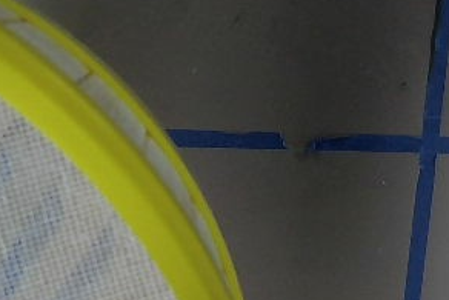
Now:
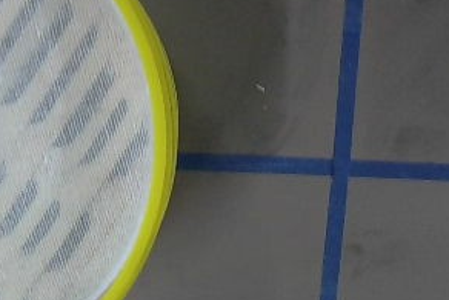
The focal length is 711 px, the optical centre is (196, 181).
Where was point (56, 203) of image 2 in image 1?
out of view
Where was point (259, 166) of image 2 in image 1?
out of view
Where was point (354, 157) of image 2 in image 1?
hidden
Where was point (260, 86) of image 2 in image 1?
out of view
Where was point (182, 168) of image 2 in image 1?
out of view
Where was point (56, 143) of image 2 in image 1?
out of view
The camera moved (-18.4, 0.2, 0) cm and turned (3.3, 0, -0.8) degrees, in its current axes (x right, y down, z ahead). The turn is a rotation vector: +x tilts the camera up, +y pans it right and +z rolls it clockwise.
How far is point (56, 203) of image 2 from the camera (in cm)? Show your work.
Same point in image 1: out of view, so can't triangulate
Estimated depth ≈ 30.6 cm
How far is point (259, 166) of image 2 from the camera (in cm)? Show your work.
Same point in image 1: out of view, so can't triangulate
Estimated depth ≈ 39.4 cm
